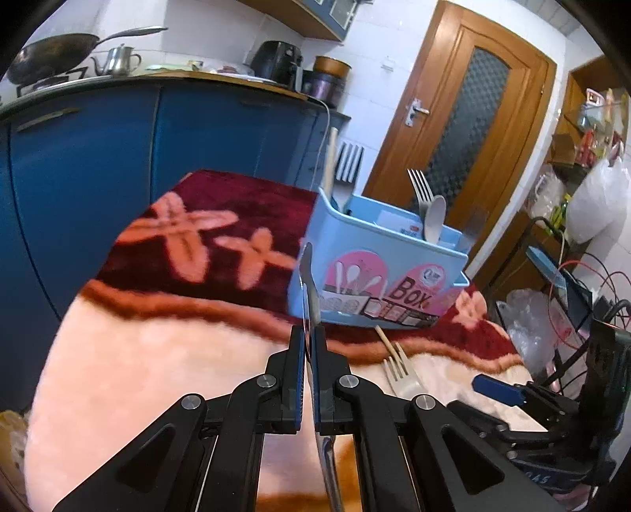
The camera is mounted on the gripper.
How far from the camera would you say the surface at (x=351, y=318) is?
around 9 inches
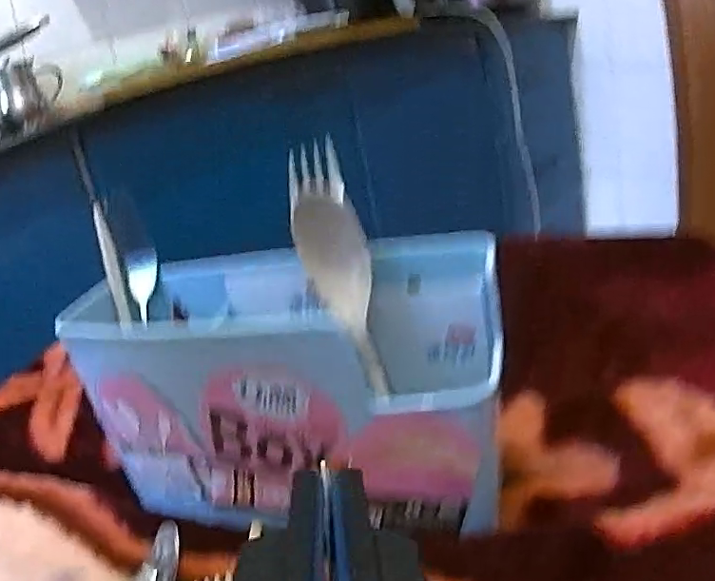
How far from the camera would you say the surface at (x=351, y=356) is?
around 8 inches
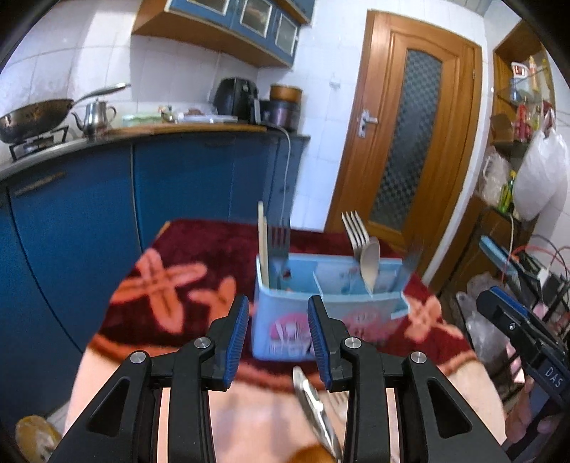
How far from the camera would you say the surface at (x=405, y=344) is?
around 10 inches
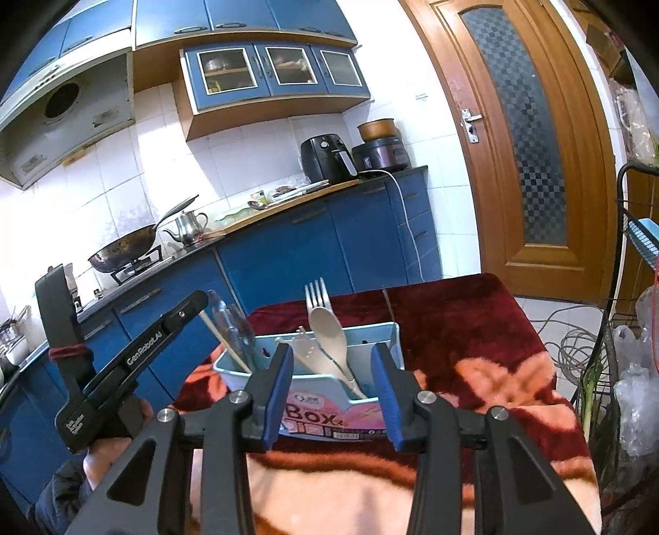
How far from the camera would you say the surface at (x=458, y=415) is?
around 3 inches
